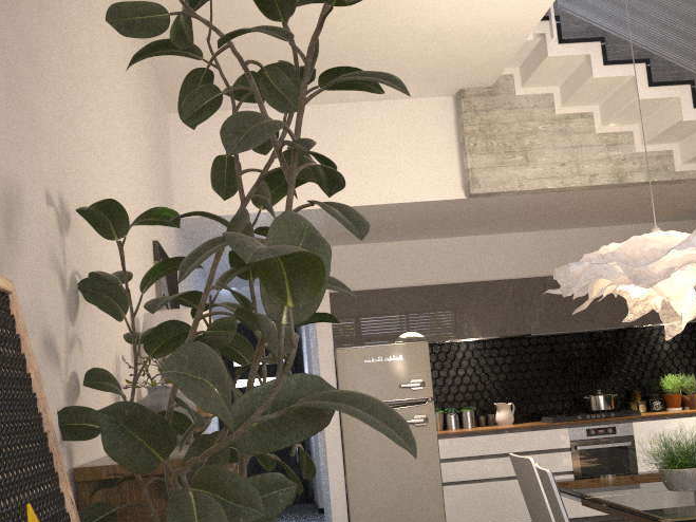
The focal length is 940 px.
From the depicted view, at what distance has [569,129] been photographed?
7.25 meters

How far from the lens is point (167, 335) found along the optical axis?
2.78 metres

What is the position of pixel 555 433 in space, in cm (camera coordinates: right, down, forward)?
(184, 154, 836)

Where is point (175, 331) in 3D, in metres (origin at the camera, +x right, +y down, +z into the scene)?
(-0.51, 0.21, 2.77)

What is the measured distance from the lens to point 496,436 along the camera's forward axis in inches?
327

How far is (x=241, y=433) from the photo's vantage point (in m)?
1.50

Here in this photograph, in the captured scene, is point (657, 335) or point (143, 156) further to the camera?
point (657, 335)

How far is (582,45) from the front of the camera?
6452mm

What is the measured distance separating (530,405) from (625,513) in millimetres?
4841

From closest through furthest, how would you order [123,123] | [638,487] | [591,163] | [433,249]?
[123,123], [638,487], [591,163], [433,249]

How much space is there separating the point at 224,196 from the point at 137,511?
0.95 metres

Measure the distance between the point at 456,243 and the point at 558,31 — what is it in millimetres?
3076

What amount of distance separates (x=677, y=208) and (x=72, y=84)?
6769 mm

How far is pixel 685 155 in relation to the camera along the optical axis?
7.18 meters

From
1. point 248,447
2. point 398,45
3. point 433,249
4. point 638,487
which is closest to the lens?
point 248,447

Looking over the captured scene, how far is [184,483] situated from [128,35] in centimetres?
97

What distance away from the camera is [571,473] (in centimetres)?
834

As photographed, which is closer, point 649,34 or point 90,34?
point 90,34

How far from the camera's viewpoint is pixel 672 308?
4887mm

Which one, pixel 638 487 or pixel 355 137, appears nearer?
pixel 638 487

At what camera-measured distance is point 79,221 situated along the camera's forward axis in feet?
10.1

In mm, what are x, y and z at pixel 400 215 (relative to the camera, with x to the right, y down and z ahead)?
(434, -378, 7741)

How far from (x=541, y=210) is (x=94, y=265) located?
548cm
